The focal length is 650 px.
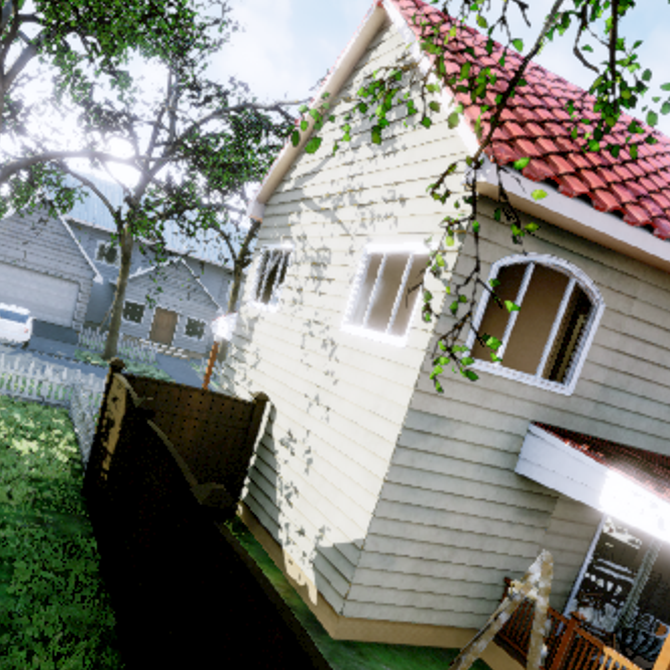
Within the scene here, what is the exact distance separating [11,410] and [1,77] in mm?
9462

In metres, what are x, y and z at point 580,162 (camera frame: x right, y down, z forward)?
(3.12, -2.12, 9.36)

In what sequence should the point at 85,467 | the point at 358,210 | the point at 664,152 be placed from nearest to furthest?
the point at 358,210 → the point at 85,467 → the point at 664,152

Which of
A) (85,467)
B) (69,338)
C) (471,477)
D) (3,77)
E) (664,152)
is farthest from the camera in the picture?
(69,338)

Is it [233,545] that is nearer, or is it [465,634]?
[233,545]

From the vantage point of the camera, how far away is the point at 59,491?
1084 centimetres

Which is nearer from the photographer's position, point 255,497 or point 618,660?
point 618,660

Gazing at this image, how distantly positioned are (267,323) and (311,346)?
249 centimetres

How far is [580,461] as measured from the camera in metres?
8.41

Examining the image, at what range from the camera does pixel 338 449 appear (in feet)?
31.8

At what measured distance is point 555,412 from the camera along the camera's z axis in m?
9.49

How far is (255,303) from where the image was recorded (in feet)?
48.2

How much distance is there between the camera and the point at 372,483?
8641 mm

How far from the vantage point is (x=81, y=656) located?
5.92 metres

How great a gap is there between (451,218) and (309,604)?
5.72m

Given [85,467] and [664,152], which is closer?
[85,467]

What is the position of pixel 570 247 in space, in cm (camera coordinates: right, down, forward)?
(300, -103, 914)

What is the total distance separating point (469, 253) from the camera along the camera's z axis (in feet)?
27.9

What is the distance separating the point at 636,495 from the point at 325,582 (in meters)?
4.18

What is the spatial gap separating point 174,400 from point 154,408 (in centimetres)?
360

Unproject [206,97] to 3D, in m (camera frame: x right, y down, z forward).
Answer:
(-6.01, -10.40, 31.19)

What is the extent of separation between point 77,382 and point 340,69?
9847mm

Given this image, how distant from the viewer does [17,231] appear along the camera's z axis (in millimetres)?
31893
